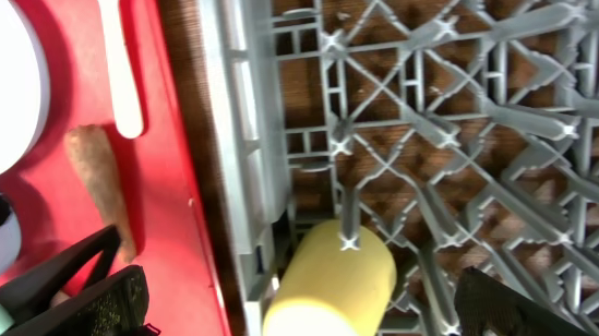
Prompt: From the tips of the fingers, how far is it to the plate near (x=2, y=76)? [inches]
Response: 13.4

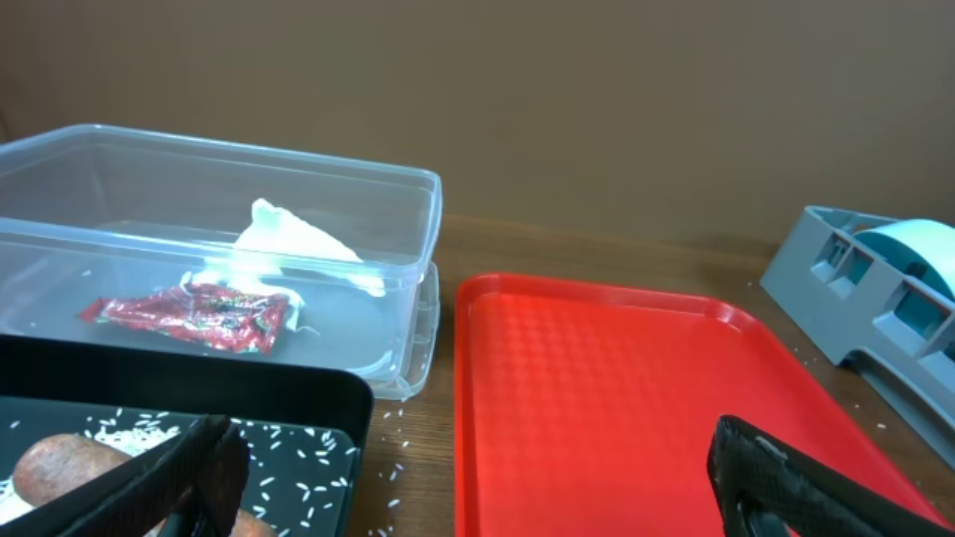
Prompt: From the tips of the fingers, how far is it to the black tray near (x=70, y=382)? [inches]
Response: 12.2

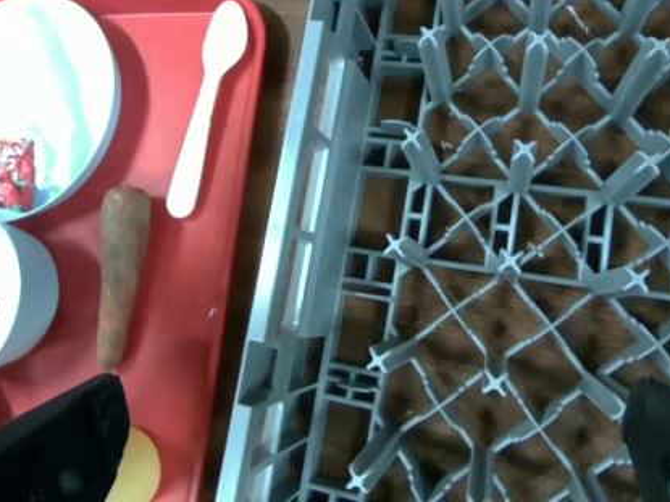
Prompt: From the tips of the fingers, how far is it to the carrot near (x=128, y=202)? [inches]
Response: 12.1

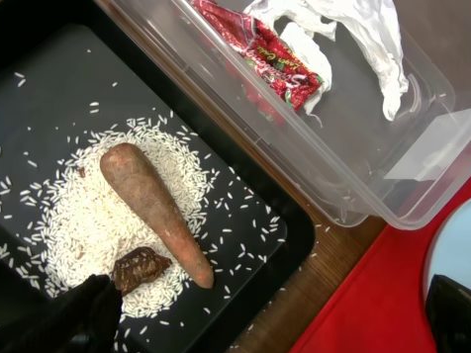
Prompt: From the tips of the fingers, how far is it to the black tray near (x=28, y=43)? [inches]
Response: 10.8

